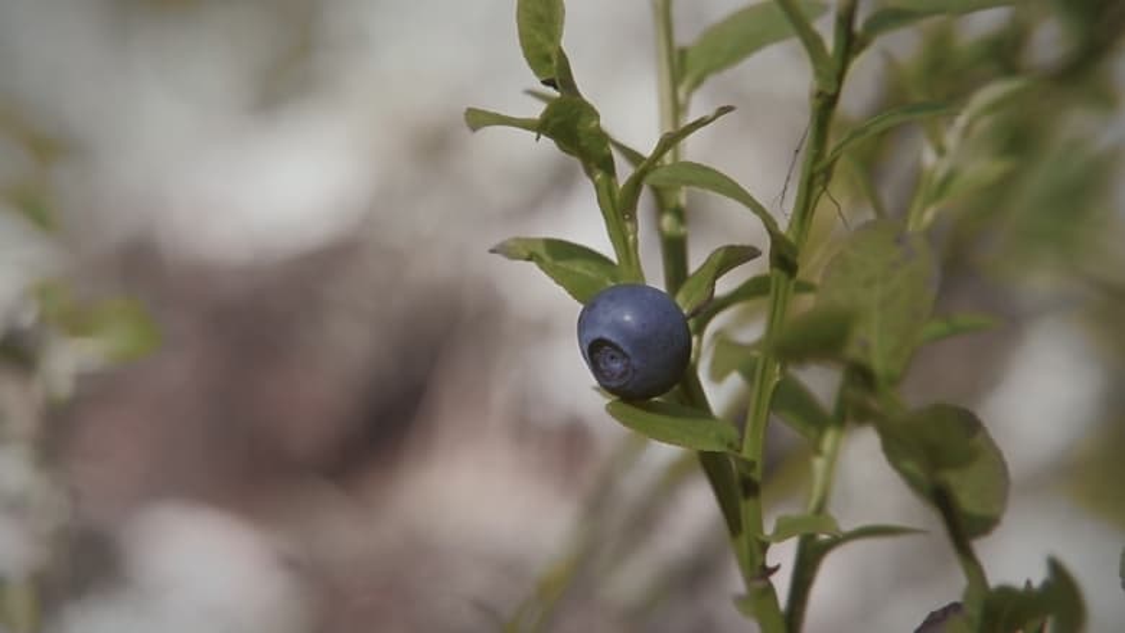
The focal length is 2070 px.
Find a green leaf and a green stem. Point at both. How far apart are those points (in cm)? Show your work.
Green leaf: pixel (881, 294), depth ≈ 14.3 cm
Green stem: pixel (962, 552), depth ≈ 15.6 cm
Offset across the image ≈ 2.1 cm
Depth offset = 15.6 - 14.3 = 1.3 cm
Distance = √(offset across the image² + depth offset²) = √(2.1² + 1.3²) = 2.5 cm
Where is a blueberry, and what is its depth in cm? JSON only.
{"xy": [635, 341], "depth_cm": 13.3}
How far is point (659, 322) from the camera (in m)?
0.14
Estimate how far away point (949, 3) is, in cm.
15.1
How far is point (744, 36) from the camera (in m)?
0.17
